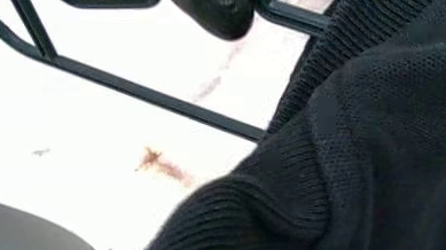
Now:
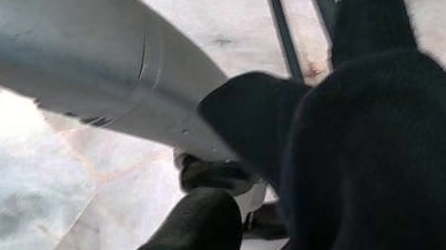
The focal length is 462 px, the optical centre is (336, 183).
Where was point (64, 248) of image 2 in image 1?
out of view
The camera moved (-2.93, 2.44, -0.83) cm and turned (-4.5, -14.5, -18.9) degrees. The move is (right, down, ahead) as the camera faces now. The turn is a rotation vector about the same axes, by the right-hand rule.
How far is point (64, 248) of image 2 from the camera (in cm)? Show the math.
Match in image 1: out of view, so can't triangulate
Depth ~ 84.2 cm
